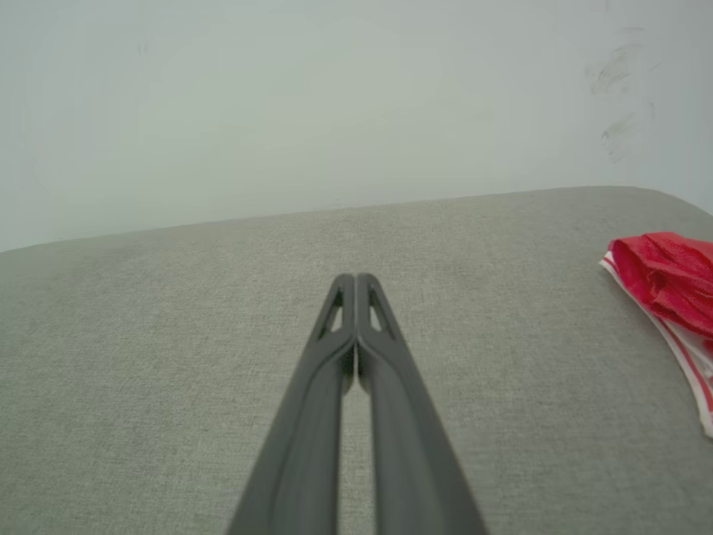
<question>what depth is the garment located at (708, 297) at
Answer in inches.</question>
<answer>Depth: 7.9 in.</answer>
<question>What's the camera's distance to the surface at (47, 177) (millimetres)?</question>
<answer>It's about 727 mm away.</answer>
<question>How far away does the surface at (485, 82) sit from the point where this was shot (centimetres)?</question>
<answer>56.8 cm.</answer>
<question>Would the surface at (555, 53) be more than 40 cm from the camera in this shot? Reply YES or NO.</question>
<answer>YES.</answer>
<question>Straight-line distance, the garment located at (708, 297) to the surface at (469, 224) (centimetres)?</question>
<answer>They're about 21.9 cm apart.</answer>
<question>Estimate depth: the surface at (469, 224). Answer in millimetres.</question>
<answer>397 mm, roughly.</answer>
